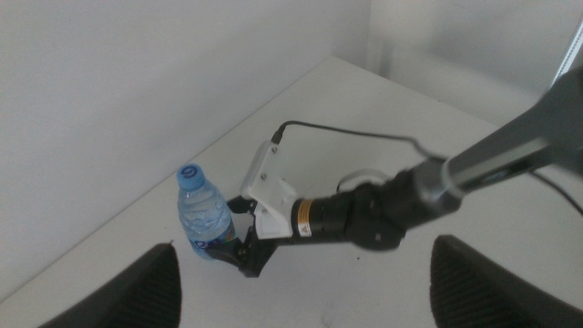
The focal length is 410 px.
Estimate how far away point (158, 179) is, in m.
0.73
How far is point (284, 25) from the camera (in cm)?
77.8
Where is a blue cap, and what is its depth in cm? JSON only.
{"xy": [189, 174], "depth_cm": 48.9}
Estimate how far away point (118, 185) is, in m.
0.67
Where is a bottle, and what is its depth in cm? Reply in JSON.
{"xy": [203, 209], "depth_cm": 52.4}
